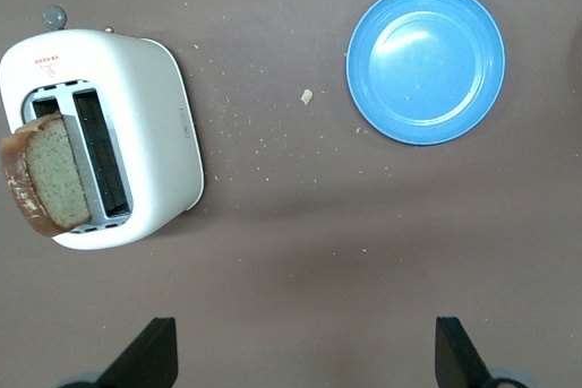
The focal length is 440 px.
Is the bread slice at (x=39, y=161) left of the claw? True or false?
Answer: true
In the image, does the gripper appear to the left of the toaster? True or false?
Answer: false
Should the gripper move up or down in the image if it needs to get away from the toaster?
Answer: down
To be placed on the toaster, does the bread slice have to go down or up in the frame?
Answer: up
